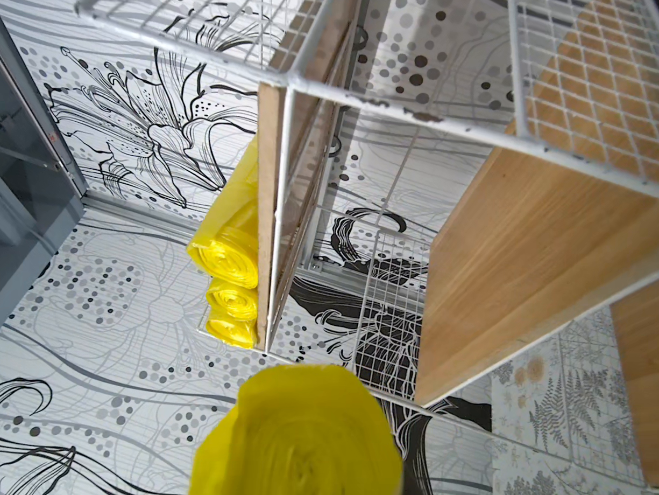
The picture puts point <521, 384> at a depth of 617 millimetres.
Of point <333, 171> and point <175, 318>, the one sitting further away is point <175, 318>.
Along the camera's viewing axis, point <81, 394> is 621 millimetres out.
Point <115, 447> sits 594 millimetres from the camera.
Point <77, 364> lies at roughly 642 millimetres from the camera.
